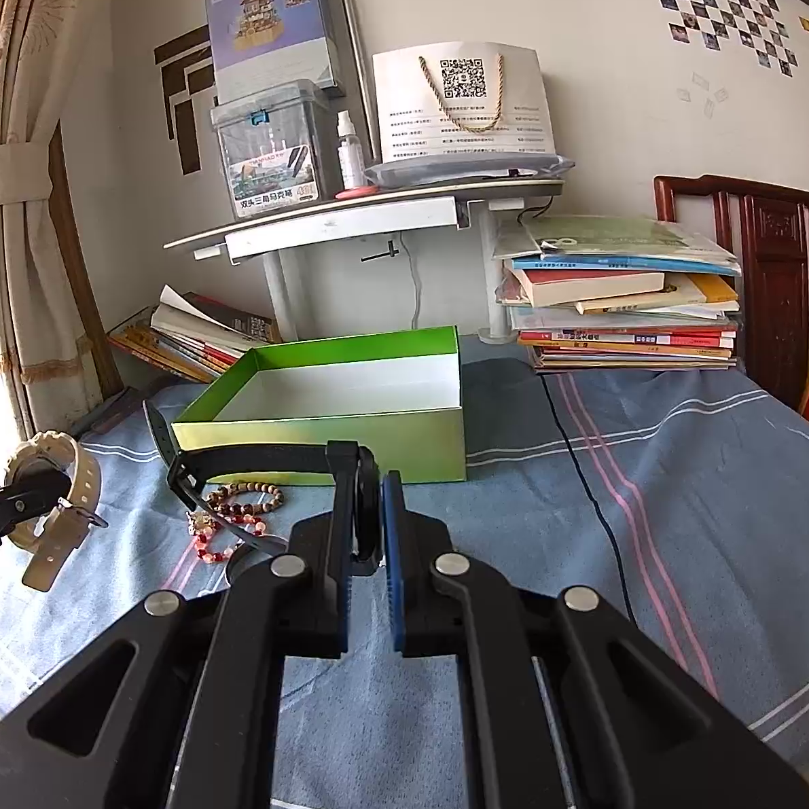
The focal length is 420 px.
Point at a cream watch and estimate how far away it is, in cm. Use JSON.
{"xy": [49, 450], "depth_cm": 16.7}
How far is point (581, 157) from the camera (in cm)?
55.8
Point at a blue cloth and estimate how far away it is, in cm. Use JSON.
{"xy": [702, 477], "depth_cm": 26.9}
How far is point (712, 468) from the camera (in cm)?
27.3
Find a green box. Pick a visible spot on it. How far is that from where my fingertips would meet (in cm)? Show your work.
Where the fingertips would meet: pixel (373, 493), depth: about 12.9 cm
Green box: pixel (389, 391), depth: about 51.4 cm
Ahead = object depth - fingertip depth = 51.4 - 12.9 = 38.5 cm
Right of the fingertips: about 2.3 cm
Down from the fingertips: about -2.0 cm
Distance = sqrt(ahead^2 + right^2 + down^2) = sqrt(38.5^2 + 2.3^2 + (-2.0)^2) = 38.6 cm
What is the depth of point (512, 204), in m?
0.390
